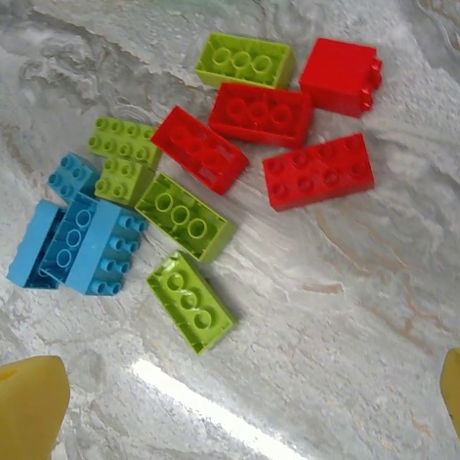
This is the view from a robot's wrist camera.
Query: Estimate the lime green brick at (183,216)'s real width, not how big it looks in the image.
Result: approximately 3.1 cm
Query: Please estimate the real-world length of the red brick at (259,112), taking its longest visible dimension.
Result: approximately 6.7 cm
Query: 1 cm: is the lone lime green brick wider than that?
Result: yes
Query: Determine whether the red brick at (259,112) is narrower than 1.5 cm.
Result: no
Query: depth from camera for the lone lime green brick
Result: approximately 25.4 cm
